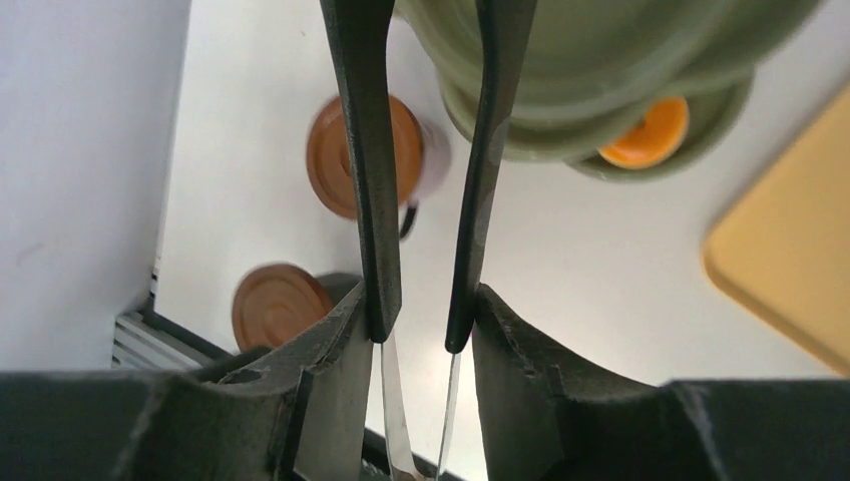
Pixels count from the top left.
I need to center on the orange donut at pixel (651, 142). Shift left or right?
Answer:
Right.
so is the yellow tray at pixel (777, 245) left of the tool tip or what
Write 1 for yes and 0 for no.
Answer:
0
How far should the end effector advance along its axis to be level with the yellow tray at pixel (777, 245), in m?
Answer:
0.122m.
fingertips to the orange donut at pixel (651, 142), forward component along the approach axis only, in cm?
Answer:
18.1cm.
